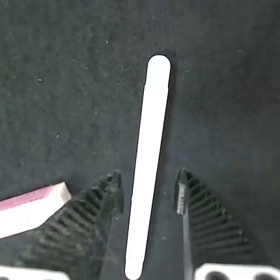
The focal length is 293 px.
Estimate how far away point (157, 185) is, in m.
0.173
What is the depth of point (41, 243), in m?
0.091
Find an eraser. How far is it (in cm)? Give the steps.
Pixel: (19, 212)
Edges: (14, 196), (25, 230)
Apparent size = √((25 - 14)² + (230 - 196)²) = 36 px
True size ≈ 2.1 cm
Distance from the camera = focal length × true size / apparent size = 293 × 2.1 / 36 = 17.1 cm
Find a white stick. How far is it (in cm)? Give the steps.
Pixel: (148, 167)
Edges: (134, 166), (157, 169)
Apparent size = √((157 - 134)² + (169 - 166)²) = 23 px
True size ≈ 1.3 cm
Distance from the camera = focal length × true size / apparent size = 293 × 1.3 / 23 = 16.6 cm
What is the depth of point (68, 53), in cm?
14.9
